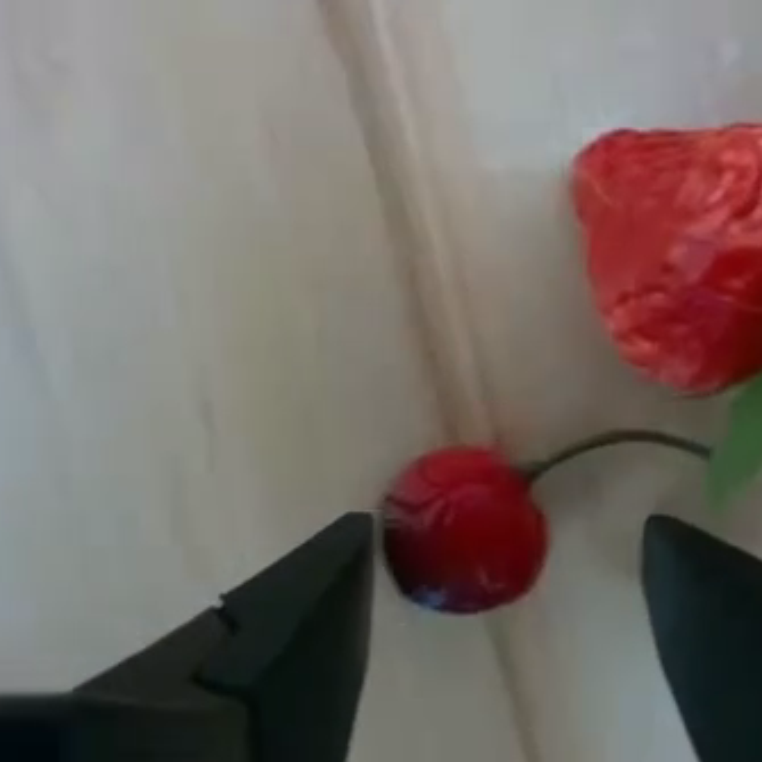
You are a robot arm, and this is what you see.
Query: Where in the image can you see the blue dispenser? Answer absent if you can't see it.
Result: absent
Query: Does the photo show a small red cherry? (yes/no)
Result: yes
